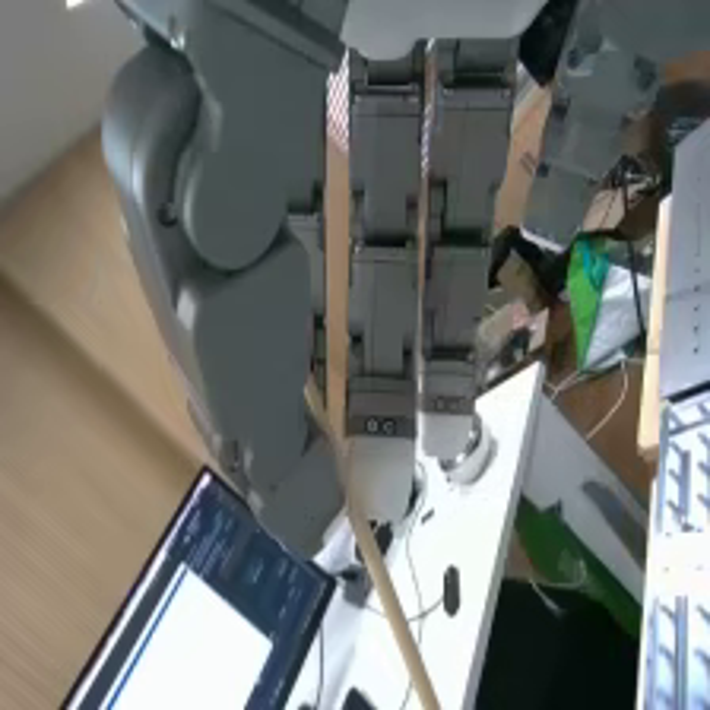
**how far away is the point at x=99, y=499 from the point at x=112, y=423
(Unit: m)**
0.30m.

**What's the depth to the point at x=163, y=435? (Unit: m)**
2.42m.

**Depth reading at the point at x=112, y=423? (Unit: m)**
2.35m.

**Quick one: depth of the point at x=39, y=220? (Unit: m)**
2.40m.

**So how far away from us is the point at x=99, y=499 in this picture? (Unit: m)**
2.27m.

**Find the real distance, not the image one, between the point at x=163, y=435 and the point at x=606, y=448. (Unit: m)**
2.18m.

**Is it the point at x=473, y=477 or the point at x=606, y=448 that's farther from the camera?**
The point at x=606, y=448.

